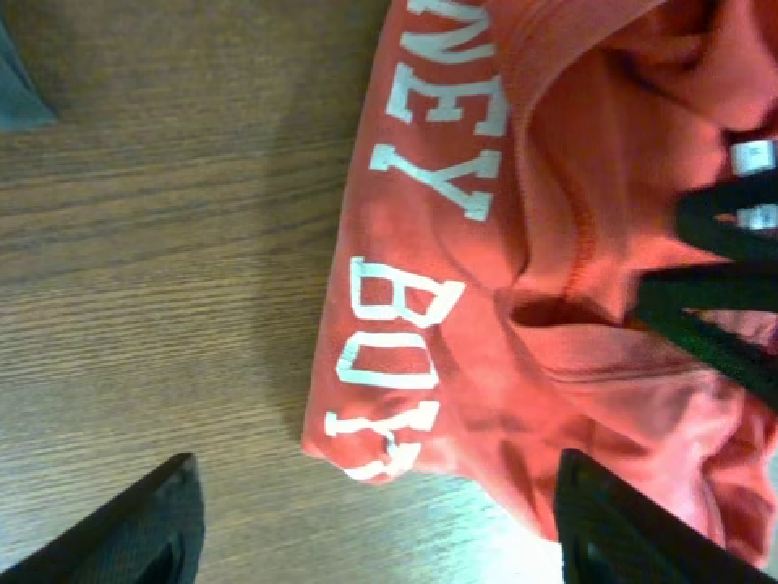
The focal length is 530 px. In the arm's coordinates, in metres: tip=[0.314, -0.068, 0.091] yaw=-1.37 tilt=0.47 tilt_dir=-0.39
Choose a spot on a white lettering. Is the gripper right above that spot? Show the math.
White lettering: at (365, 339)
Spot straight below the gripper: (309, 373)
Offset right in the image: about 0.014 m
Offset up in the image: about 0.013 m
Image right, in the arm's axes = (cos(yaw), sin(yaw)) = (cos(-1.37), sin(-1.37)) = (0.199, -0.980)
Image up, in the arm's axes = (-sin(yaw), cos(yaw)) = (0.980, 0.199)
Move = offset right * image right + offset up * image up = 0.014 * (0.199, -0.980) + 0.013 * (0.980, 0.199) = (0.016, -0.011) m
Target = tip + move = (0.314, -0.068) + (0.016, -0.011) = (0.330, -0.079) m
Length of the move = sqrt(0.016^2 + (-0.011)^2) = 0.019 m
Lined up (within 0.02 m)? 0.019 < 0.02, so yes
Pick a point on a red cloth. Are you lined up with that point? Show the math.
Red cloth: at (487, 367)
Spot straight below the gripper: (309, 373)
Offset right in the image: about 0.057 m
Offset up in the image: about 0.003 m
Image right, in the arm's axes = (cos(yaw), sin(yaw)) = (cos(-1.37), sin(-1.37)) = (0.199, -0.980)
Image up, in the arm's axes = (-sin(yaw), cos(yaw)) = (0.980, 0.199)
Move = offset right * image right + offset up * image up = 0.057 * (0.199, -0.980) + 0.003 * (0.980, 0.199) = (0.014, -0.055) m
Target = tip + move = (0.314, -0.068) + (0.014, -0.055) = (0.328, -0.123) m
Length of the move = sqrt(0.014^2 + (-0.055)^2) = 0.057 m
Lined up (within 0.02 m)? 0.057 >= 0.02, so no
